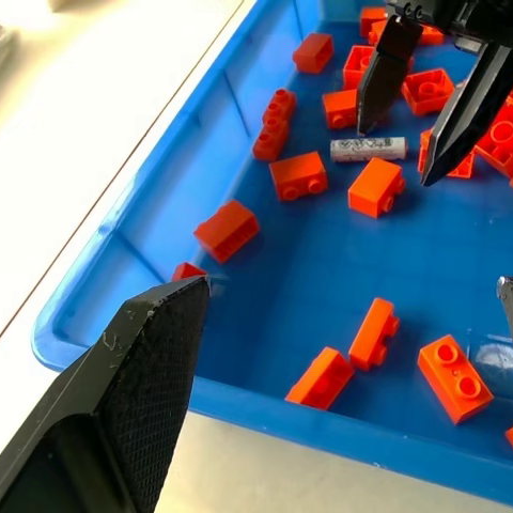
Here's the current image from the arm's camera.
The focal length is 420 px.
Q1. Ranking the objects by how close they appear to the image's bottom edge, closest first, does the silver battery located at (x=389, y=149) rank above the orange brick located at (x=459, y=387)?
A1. no

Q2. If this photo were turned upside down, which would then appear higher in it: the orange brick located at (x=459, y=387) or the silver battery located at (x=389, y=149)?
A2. the orange brick

